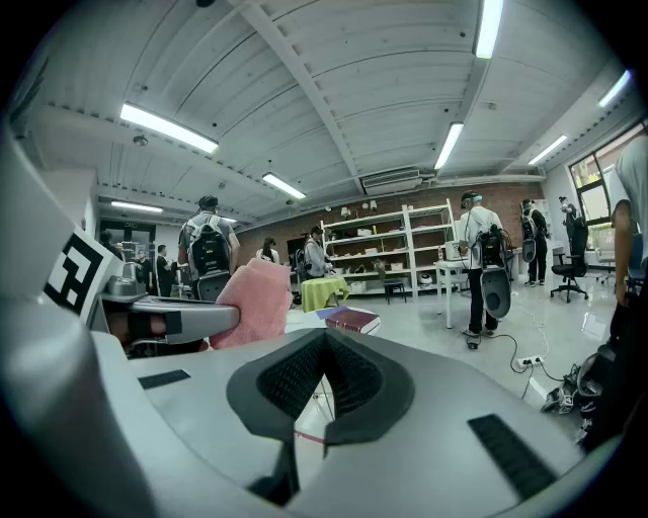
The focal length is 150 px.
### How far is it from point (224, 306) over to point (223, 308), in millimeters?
9 millimeters

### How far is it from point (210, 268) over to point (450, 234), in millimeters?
4223 millimeters

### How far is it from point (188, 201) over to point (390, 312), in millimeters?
5344 millimeters

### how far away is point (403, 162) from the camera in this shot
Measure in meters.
2.755 meters

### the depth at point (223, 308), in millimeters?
133 millimeters

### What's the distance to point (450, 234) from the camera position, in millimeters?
2911 millimeters

